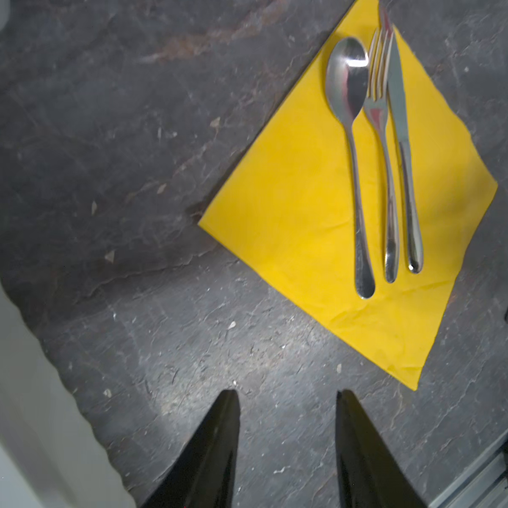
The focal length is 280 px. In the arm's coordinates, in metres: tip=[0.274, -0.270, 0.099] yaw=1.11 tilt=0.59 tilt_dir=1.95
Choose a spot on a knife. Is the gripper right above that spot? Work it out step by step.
Knife: at (395, 66)
Spot straight below the gripper: (224, 329)
Error right in the image ≈ 0.127 m
Error up in the image ≈ 0.171 m
Image right, in the arm's axes = (cos(yaw), sin(yaw)) = (cos(1.11), sin(1.11)) = (0.445, 0.896)
Image up, in the arm's axes = (-sin(yaw), cos(yaw)) = (-0.896, 0.445)
Move = error right · image right + error up · image up = 0.127 · (0.445, 0.896) + 0.171 · (-0.896, 0.445) = (-0.097, 0.190) m
New position = tip + move = (0.274, -0.270) + (-0.097, 0.190) = (0.177, -0.080) m
Length of the move = √((-0.097)² + 0.190²) = 0.213 m
Lined up (within 0.02 m)? 0.213 ≥ 0.02, so no
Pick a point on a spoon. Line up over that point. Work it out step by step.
Spoon: at (346, 69)
Spot straight below the gripper: (224, 329)
Error right in the image ≈ 0.076 m
Error up in the image ≈ 0.153 m
Image right, in the arm's axes = (cos(yaw), sin(yaw)) = (cos(1.11), sin(1.11)) = (0.445, 0.896)
Image up, in the arm's axes = (-sin(yaw), cos(yaw)) = (-0.896, 0.445)
Move = error right · image right + error up · image up = 0.076 · (0.445, 0.896) + 0.153 · (-0.896, 0.445) = (-0.103, 0.136) m
New position = tip + move = (0.274, -0.270) + (-0.103, 0.136) = (0.171, -0.134) m
Length of the move = √((-0.103)² + 0.136²) = 0.171 m
Already lined up (within 0.02 m)? 0.171 ≥ 0.02, so no
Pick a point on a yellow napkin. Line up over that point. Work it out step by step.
Yellow napkin: at (279, 214)
Spot straight below the gripper: (224, 329)
Error right in the image ≈ 0.034 m
Error up in the image ≈ 0.066 m
Image right, in the arm's axes = (cos(yaw), sin(yaw)) = (cos(1.11), sin(1.11)) = (0.445, 0.896)
Image up, in the arm's axes = (-sin(yaw), cos(yaw)) = (-0.896, 0.445)
Move = error right · image right + error up · image up = 0.034 · (0.445, 0.896) + 0.066 · (-0.896, 0.445) = (-0.044, 0.060) m
New position = tip + move = (0.274, -0.270) + (-0.044, 0.060) = (0.230, -0.210) m
Length of the move = √((-0.044)² + 0.060²) = 0.074 m
Already lined up (within 0.02 m)? 0.074 ≥ 0.02, so no
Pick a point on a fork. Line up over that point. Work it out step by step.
Fork: at (375, 106)
Spot straight below the gripper: (224, 329)
Error right in the image ≈ 0.110 m
Error up in the image ≈ 0.141 m
Image right, in the arm's axes = (cos(yaw), sin(yaw)) = (cos(1.11), sin(1.11)) = (0.445, 0.896)
Image up, in the arm's axes = (-sin(yaw), cos(yaw)) = (-0.896, 0.445)
Move = error right · image right + error up · image up = 0.110 · (0.445, 0.896) + 0.141 · (-0.896, 0.445) = (-0.077, 0.161) m
New position = tip + move = (0.274, -0.270) + (-0.077, 0.161) = (0.197, -0.109) m
Length of the move = √((-0.077)² + 0.161²) = 0.178 m
Already lined up (within 0.02 m)? 0.178 ≥ 0.02, so no
